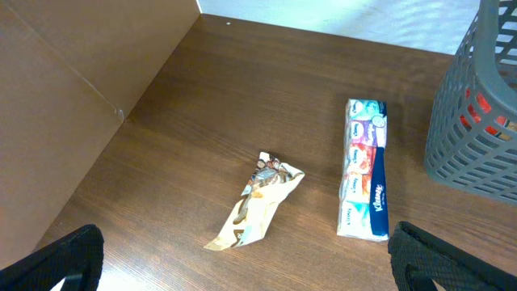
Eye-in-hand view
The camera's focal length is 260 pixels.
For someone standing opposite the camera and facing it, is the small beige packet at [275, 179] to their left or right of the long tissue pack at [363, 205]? Right
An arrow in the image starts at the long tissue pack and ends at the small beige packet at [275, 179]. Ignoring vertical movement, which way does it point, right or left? Left
